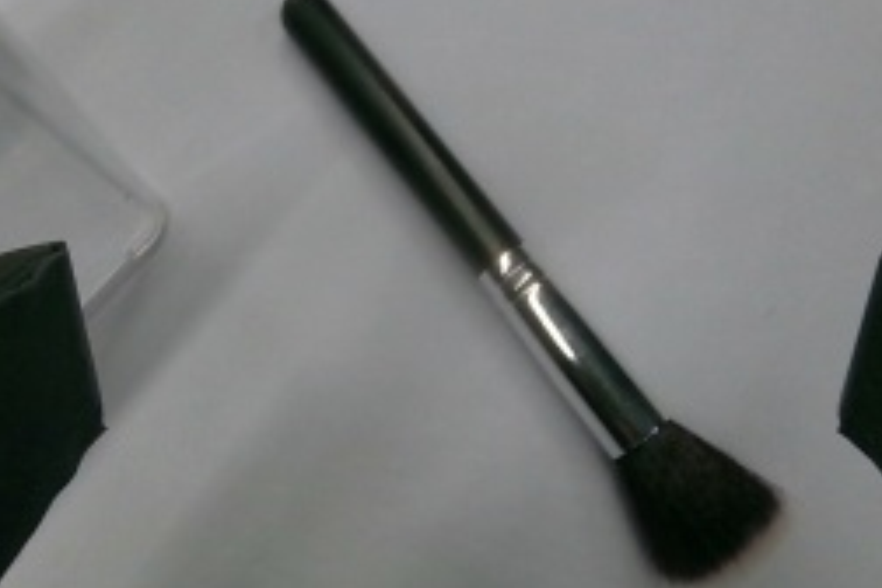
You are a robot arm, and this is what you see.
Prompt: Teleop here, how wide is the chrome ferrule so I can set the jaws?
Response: 1.3cm

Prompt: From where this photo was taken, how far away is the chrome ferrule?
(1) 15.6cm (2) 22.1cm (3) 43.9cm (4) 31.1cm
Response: (1) 15.6cm

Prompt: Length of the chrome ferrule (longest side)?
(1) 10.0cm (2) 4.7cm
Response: (2) 4.7cm

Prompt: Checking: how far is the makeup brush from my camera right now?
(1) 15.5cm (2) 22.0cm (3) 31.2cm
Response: (1) 15.5cm

